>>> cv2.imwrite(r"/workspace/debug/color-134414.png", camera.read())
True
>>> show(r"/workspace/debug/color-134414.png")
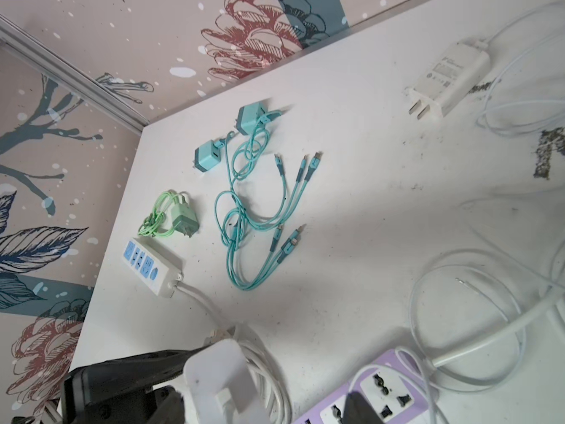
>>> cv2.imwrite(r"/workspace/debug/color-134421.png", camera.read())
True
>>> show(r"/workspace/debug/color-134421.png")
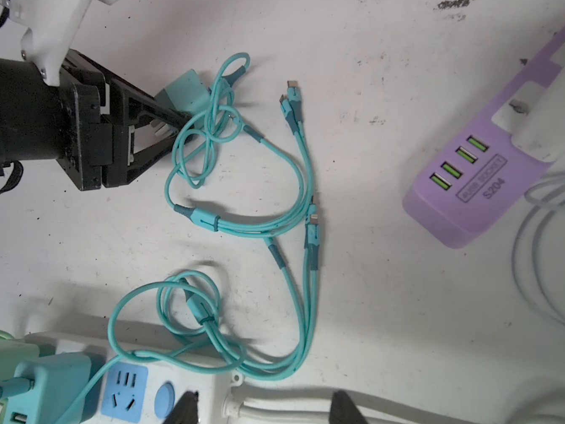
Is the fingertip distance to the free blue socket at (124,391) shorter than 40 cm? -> yes
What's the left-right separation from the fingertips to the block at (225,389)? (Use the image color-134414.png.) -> left: 1.7 cm
